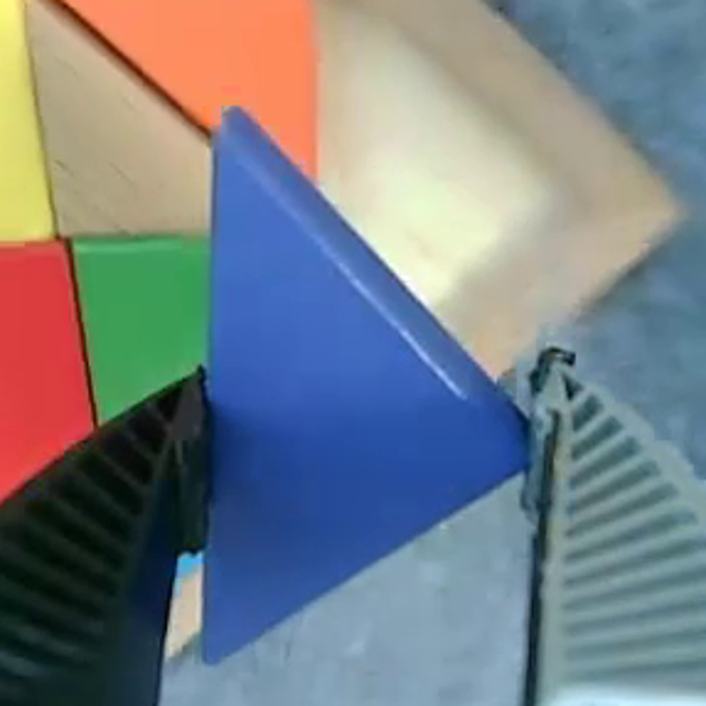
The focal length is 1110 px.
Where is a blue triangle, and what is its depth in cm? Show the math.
Position in the image: (357, 426)
Endpoints: (207, 385), (500, 391)
Span in the image = sqrt((500 - 207)^2 + (391 - 385)^2) = 293 px
True span ≈ 3.2 cm
Depth = focal length * true span / span in the image = 1110 * 3.2 / 293 = 12.1 cm
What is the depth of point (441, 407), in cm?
11.7
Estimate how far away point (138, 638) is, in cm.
9.7
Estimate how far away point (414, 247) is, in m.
0.160
